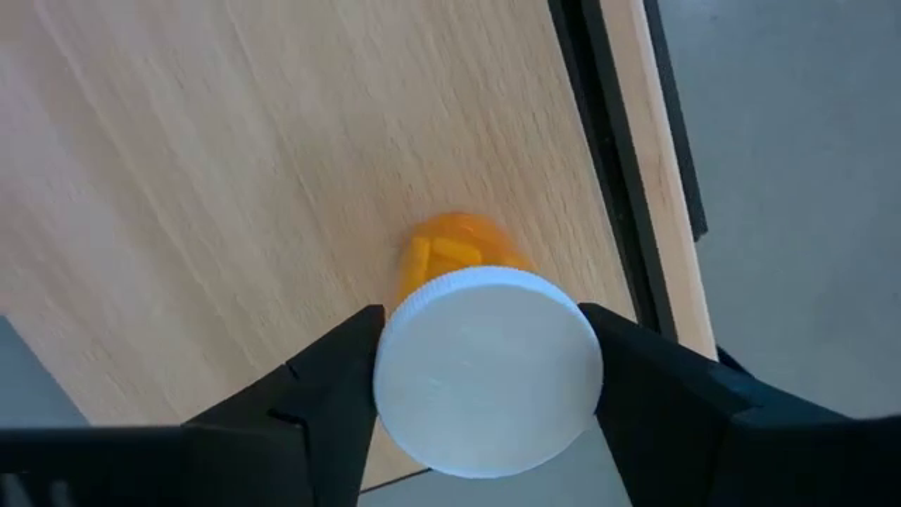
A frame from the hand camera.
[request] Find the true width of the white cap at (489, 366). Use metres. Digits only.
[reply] 0.044
